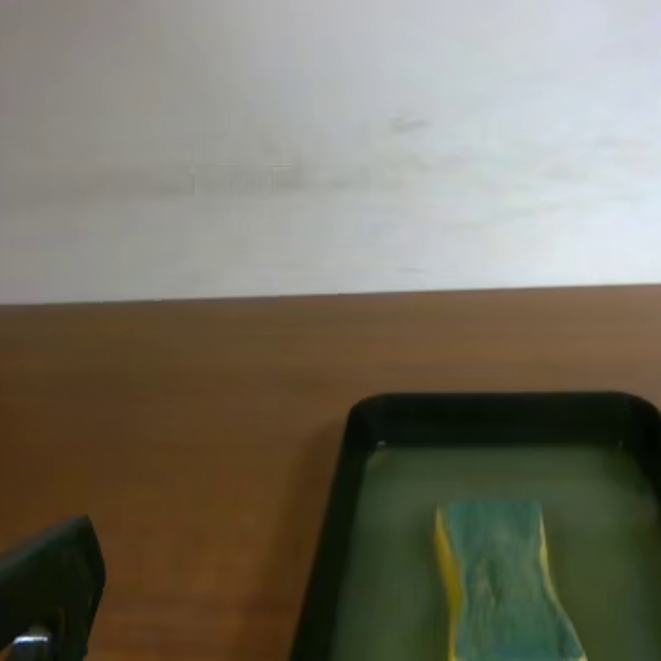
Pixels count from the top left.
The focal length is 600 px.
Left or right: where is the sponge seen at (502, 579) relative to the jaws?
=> Right.
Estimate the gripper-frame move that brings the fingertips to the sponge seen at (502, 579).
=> Right by 4.7 centimetres, down by 14.6 centimetres and forward by 12.1 centimetres.
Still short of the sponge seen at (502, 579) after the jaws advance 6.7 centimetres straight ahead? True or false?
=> True.
